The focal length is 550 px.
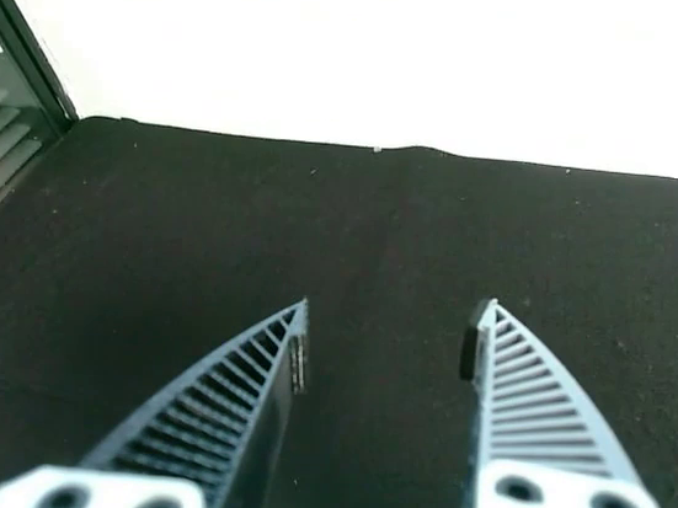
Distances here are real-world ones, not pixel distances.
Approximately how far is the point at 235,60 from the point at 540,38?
27.6cm

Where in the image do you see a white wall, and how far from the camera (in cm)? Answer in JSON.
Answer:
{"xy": [398, 30], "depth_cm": 46.0}

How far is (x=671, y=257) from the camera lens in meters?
0.445

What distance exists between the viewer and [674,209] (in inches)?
18.69

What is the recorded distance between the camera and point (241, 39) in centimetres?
50.6

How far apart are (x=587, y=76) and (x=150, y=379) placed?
427mm

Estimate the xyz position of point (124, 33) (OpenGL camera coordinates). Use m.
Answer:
(-0.203, 0.209, -0.531)

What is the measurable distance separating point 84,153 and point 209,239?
0.212 metres

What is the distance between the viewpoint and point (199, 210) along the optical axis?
0.537m

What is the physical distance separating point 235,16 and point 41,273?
0.286 meters

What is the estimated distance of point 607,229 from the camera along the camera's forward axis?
46.9 cm

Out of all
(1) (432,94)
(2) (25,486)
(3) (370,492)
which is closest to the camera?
(2) (25,486)

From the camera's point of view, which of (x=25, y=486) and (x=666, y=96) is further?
(x=666, y=96)

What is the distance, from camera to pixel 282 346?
0.417ft

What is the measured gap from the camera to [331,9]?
0.458m

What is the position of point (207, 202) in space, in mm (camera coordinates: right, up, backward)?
(-128, 50, -545)

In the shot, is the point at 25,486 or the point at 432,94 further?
the point at 432,94

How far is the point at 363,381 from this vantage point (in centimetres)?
40.7
